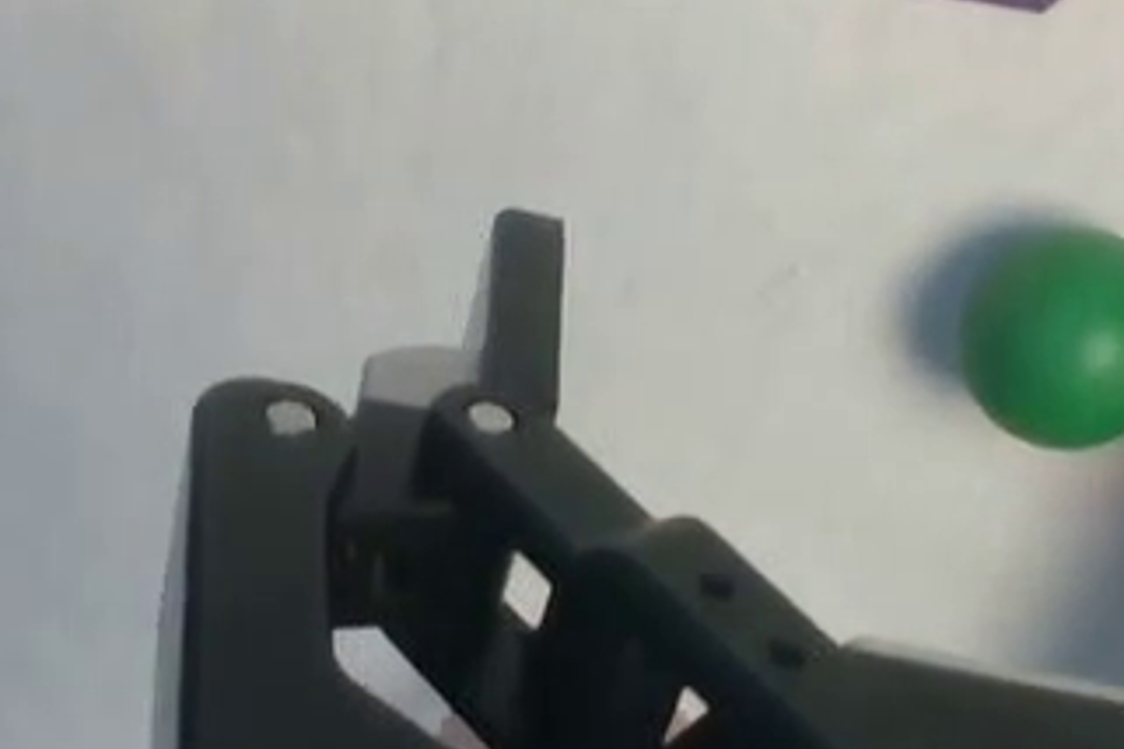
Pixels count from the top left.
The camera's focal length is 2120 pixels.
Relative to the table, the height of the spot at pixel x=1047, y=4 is 0.000 metres.
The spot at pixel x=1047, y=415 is 0.038 metres above the table.
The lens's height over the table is 0.396 metres.
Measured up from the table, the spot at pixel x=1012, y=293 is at 0.025 metres.
